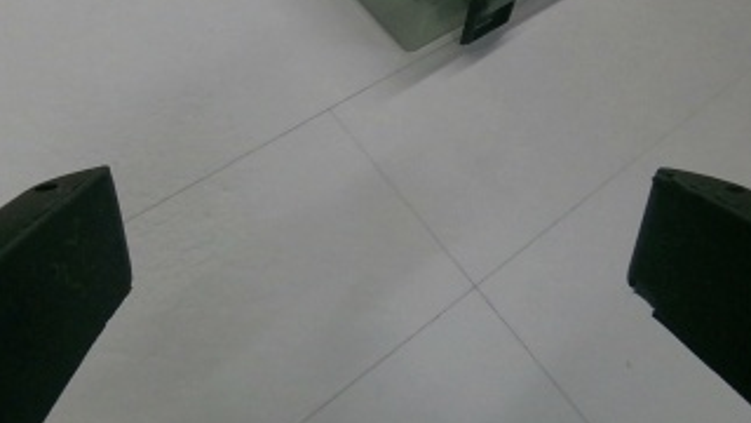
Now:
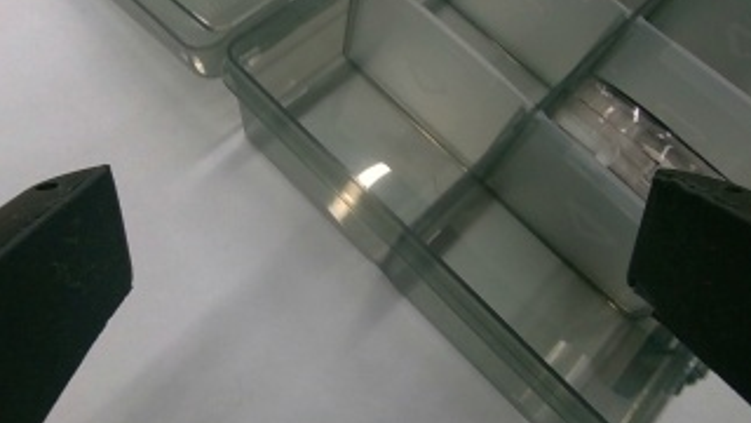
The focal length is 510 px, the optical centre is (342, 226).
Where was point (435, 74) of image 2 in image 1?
out of view
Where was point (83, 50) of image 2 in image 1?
out of view
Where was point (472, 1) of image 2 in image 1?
out of view
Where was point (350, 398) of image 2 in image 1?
[294, 22]
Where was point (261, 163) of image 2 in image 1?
out of view
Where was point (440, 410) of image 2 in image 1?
[348, 37]
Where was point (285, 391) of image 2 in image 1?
[254, 11]
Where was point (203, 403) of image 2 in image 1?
[204, 8]
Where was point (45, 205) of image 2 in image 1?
on the gripper
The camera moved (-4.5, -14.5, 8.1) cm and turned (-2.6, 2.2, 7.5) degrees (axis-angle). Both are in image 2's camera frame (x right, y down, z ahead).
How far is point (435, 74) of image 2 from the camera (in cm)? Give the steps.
In image 1: out of view, so can't triangulate
Depth by eye: about 14.8 cm
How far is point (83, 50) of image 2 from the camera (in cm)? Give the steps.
In image 1: out of view, so can't triangulate
Depth by eye: about 17.2 cm
